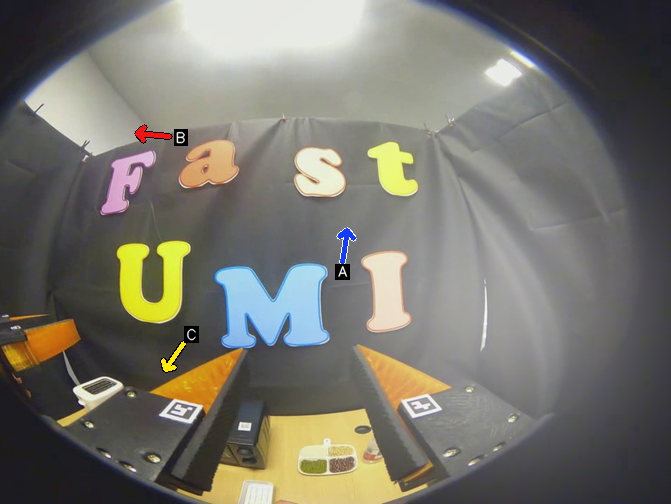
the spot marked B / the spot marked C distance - 2.352 m
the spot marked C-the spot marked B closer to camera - the spot marked C
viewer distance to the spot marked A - 0.710 m
